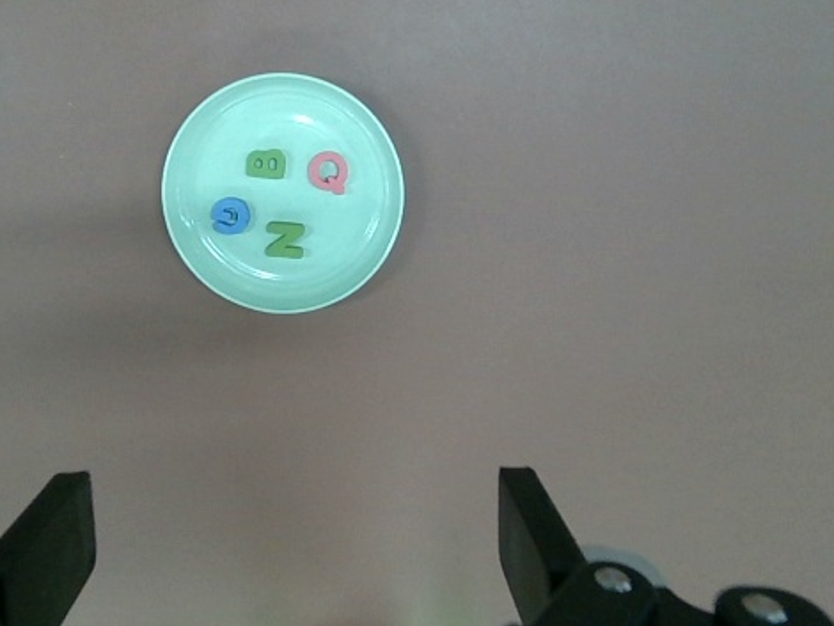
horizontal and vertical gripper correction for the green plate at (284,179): left: 3.3 centimetres and up: 5.4 centimetres
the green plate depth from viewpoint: 58.1 centimetres
